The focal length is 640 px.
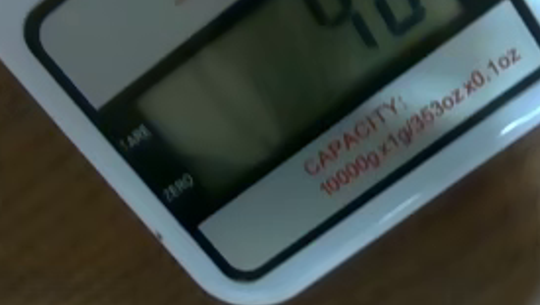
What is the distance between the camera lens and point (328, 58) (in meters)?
0.11

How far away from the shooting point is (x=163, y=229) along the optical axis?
0.373 feet

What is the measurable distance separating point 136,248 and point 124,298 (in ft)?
0.04

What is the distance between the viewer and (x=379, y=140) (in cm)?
10.7

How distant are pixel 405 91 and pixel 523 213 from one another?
0.04m

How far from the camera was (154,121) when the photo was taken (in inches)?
4.34

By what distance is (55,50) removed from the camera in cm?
11.0

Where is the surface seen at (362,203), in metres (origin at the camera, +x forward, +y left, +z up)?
(0.109, -0.016, -0.009)

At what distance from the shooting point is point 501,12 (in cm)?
10.1

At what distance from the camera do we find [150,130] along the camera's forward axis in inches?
4.35

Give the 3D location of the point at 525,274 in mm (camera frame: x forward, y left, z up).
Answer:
(121, -52, -24)

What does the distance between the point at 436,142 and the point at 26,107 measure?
0.08 meters

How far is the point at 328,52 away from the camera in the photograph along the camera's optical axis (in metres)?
0.11

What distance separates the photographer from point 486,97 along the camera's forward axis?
4.08 inches

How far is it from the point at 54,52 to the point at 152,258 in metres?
0.05

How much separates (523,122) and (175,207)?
0.200 feet

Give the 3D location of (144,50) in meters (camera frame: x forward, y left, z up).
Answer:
(0.108, 0.019, 0.016)
